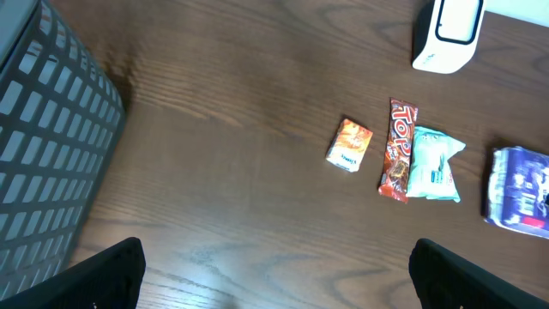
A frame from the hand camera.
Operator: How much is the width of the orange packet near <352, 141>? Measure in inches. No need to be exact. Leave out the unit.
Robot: 2
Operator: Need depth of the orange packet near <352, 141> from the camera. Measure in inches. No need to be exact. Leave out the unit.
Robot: 18
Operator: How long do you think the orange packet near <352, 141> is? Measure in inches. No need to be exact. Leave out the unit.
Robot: 3
